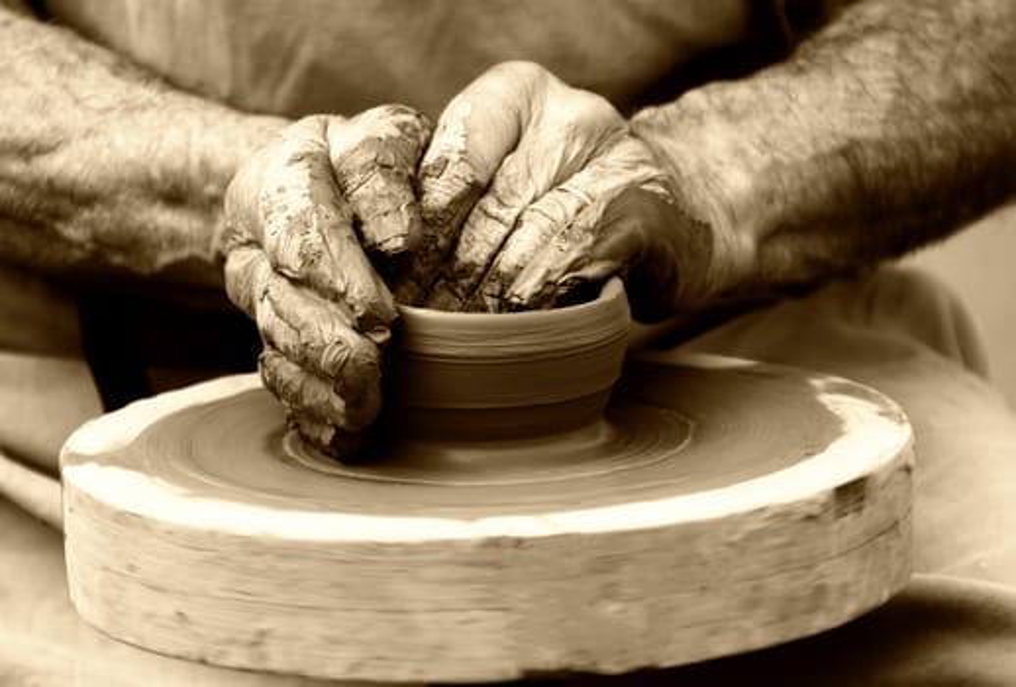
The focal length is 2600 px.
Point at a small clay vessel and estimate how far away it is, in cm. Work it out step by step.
Pixel: (505, 369)
Endpoints: (387, 391), (624, 348)
Span in the image = sqrt((624 - 387)^2 + (391 - 348)^2) = 241 px
Real span: about 9.5 cm
Distance from the camera = focal length * real span / span in the image = 2600 * 9.5 / 241 = 102.5 cm
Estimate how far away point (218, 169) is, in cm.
121.1
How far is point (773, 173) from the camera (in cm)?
124.2
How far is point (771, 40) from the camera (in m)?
1.358
